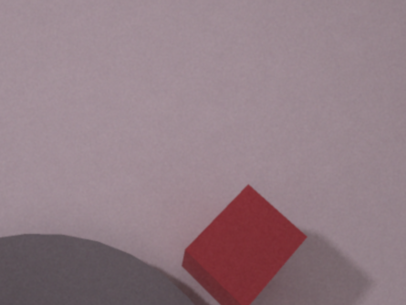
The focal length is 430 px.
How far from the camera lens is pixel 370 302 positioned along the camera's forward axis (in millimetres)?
253

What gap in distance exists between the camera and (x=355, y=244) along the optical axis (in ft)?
0.87

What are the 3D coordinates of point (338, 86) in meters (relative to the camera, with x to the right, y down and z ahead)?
(0.098, -0.048, 0.312)

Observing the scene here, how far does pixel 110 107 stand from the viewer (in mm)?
291

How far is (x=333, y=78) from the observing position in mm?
314

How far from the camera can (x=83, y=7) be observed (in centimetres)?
32.2

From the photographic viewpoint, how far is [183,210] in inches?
10.49

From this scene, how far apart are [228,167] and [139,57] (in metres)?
0.10

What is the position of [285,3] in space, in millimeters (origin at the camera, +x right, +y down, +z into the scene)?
(64, -116, 339)

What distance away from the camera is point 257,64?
314 millimetres

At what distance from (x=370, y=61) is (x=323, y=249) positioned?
0.492ft

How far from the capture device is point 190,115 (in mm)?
293

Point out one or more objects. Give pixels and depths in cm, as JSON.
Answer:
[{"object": "block", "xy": [242, 250], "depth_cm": 20.9}]

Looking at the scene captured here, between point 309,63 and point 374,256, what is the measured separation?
143 mm
